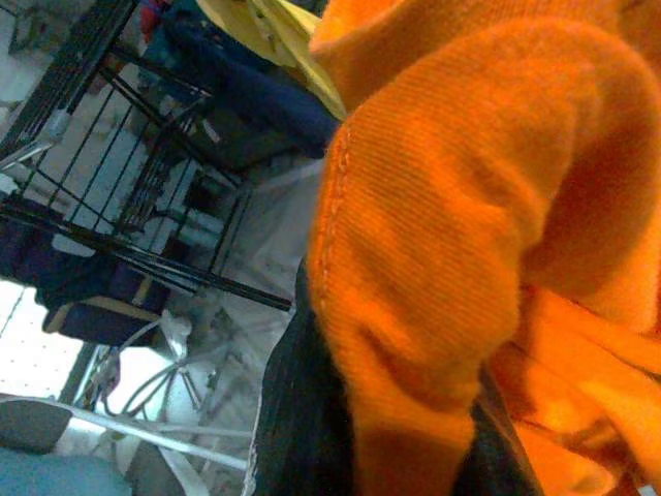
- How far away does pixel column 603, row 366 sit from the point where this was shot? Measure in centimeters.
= 8.7
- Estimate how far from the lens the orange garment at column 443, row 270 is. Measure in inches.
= 2.1
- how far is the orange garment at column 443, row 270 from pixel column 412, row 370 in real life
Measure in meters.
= 0.014
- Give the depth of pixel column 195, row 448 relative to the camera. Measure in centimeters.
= 86.1
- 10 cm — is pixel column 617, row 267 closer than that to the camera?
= yes
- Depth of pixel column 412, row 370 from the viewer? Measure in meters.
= 0.056
